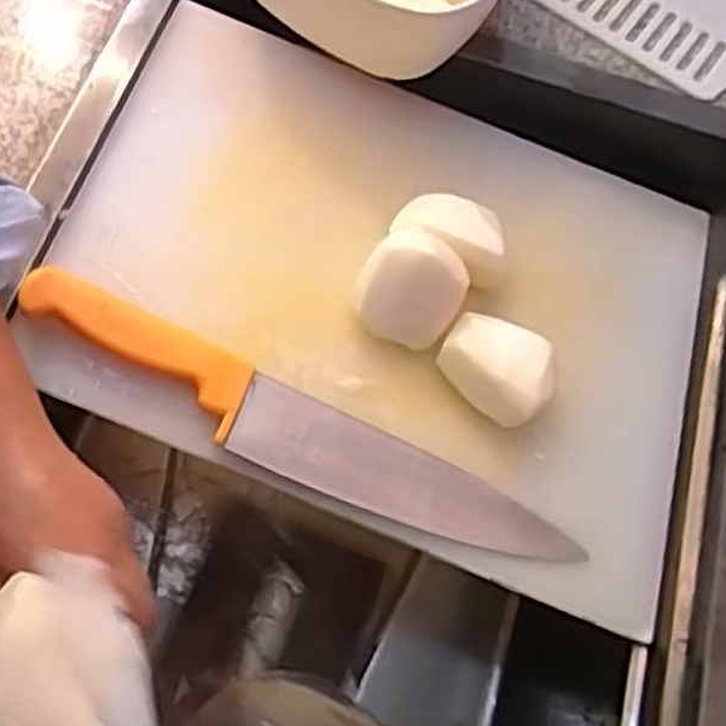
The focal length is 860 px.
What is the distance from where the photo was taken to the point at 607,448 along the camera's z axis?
0.499 m

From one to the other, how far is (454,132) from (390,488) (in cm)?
22.1

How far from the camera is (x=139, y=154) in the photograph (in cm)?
46.3

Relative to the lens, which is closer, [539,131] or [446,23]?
[446,23]

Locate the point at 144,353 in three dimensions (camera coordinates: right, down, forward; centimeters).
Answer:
(-11.0, -0.5, 41.8)

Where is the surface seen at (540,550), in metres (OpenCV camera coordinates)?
(0.084, 0.090, 0.462)

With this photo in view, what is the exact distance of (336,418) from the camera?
45.1 cm

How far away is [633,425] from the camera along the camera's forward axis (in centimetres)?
50.7

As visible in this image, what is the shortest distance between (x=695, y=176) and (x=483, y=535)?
9.70 inches

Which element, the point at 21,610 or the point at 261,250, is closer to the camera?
the point at 21,610

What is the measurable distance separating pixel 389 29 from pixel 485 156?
0.370ft

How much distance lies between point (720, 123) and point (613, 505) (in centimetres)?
22.3

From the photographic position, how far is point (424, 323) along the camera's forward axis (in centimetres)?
45.6

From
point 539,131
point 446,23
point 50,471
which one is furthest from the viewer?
point 539,131

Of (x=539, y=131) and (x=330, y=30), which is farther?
(x=539, y=131)

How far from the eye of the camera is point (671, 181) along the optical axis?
1.763 ft

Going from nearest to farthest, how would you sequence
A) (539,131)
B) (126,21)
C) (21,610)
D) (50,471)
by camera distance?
1. (21,610)
2. (50,471)
3. (126,21)
4. (539,131)

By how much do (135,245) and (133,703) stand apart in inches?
9.86

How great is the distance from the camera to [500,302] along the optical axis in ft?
1.629

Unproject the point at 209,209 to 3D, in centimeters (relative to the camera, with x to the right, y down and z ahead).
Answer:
(-8.8, -8.7, 47.5)

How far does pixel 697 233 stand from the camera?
54.3 centimetres

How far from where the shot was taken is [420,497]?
450mm

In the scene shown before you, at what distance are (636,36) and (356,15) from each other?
181mm
